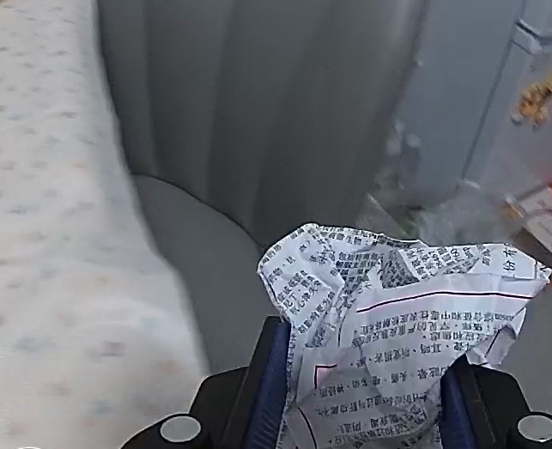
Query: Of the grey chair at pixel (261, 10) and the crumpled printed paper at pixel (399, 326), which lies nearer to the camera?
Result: the crumpled printed paper
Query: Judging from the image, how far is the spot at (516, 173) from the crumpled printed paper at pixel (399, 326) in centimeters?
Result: 114.8 cm
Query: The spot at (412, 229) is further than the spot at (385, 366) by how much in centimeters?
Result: 90.6 cm
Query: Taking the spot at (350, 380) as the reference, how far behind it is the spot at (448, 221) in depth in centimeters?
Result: 86.6 cm
